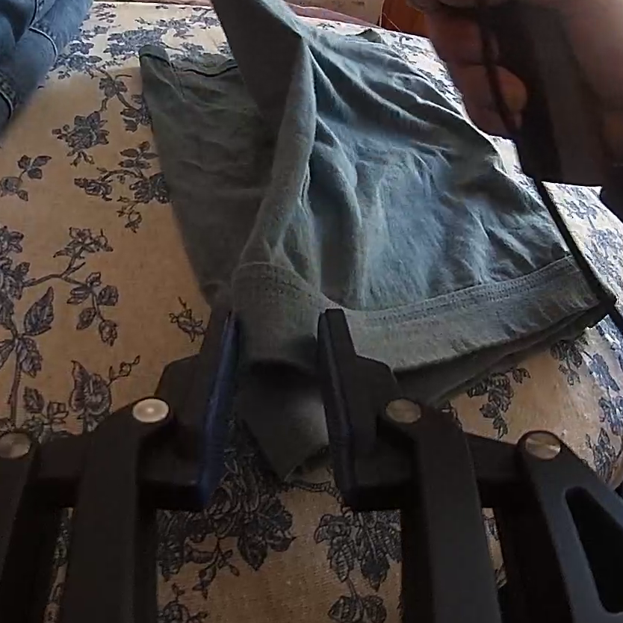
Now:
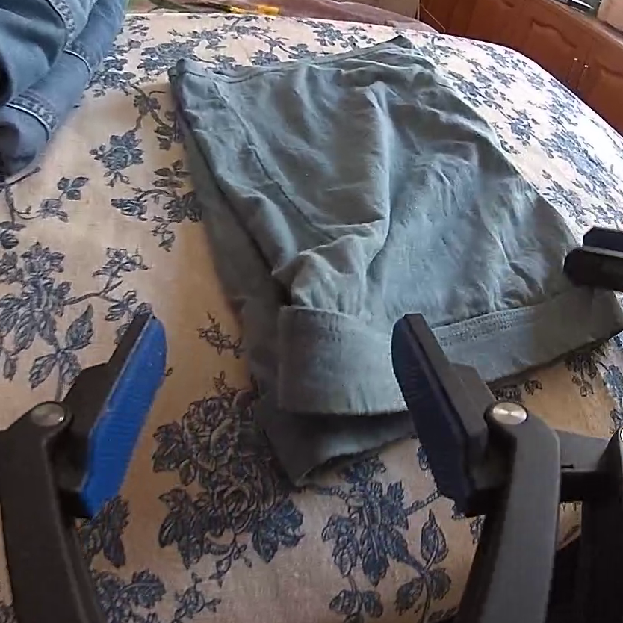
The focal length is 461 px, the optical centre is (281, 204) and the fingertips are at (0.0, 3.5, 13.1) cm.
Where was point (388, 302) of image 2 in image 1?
[371, 279]
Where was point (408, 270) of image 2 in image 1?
[390, 247]
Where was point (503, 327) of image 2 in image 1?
[491, 298]
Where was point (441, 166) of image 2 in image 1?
[418, 151]
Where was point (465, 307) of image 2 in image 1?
[448, 282]
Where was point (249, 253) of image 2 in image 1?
[221, 236]
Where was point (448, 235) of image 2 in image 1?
[428, 216]
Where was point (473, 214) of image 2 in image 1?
[452, 197]
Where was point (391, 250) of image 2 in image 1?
[371, 229]
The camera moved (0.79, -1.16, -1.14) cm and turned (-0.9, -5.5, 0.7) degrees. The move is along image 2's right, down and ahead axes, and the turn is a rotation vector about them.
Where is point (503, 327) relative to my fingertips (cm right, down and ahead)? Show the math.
Match in image 1: (491, 298)
Lens distortion: too large to triangulate
Estimated depth ≈ 17.8 cm
Right of the camera ≈ 9.6 cm
Down from the camera ≈ 5.3 cm
From the fingertips = (right, down, depth) − fingertips = (9.6, 5.3, 17.8) − (0.0, 3.5, 13.1) = (9.6, 1.8, 4.7) cm
Would closing now pinch that exact spot? no
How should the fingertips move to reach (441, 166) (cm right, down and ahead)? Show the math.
Match in image 1: (418, 151)
Lens distortion: too large to triangulate
Estimated depth ≈ 25.2 cm
Right of the camera ≈ 9.1 cm
Down from the camera ≈ -2.2 cm
From the fingertips = (right, down, depth) − fingertips = (9.1, -2.2, 25.2) − (0.0, 3.5, 13.1) = (9.1, -5.7, 12.1) cm
Would closing now pinch that exact spot? no
